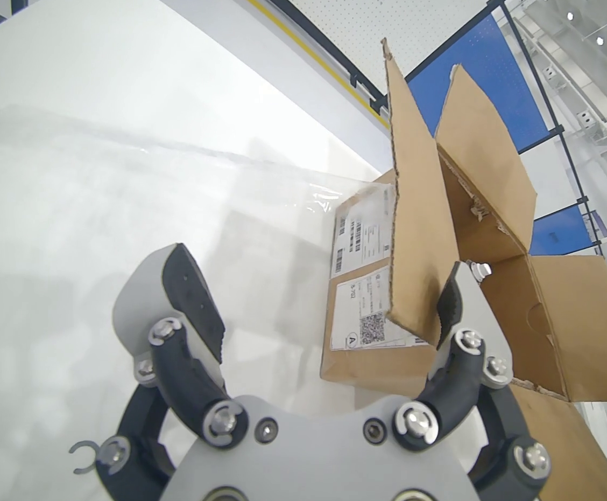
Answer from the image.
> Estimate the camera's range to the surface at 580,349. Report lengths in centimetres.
Approximately 31 centimetres.
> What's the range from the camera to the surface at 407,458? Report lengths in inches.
Approximately 2 inches.
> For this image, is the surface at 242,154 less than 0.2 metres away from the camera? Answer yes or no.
No.
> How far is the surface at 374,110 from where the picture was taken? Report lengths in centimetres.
Approximately 232 centimetres.
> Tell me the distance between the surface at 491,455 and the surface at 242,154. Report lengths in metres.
Approximately 0.33 metres.
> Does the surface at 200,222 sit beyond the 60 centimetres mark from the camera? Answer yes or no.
No.
